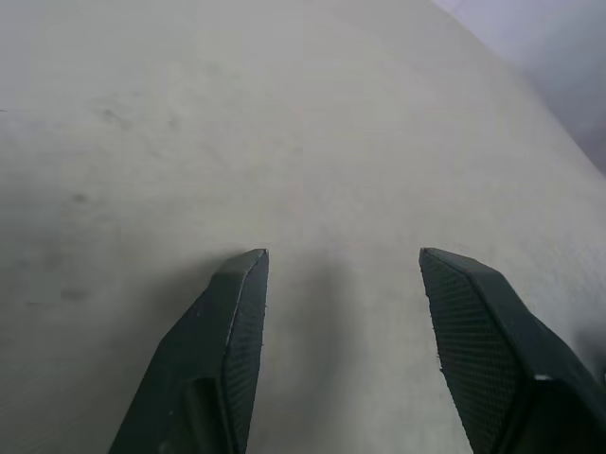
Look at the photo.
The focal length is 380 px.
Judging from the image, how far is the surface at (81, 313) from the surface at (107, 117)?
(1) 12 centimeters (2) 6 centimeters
(2)
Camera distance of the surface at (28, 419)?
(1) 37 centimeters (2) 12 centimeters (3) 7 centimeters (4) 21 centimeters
(3)
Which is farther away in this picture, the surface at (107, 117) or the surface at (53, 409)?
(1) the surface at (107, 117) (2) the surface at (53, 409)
(1)
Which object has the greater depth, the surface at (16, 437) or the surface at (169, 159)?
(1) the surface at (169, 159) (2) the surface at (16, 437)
(1)
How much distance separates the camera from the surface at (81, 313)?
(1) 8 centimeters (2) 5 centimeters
(1)
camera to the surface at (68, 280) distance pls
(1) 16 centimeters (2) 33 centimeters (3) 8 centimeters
(3)
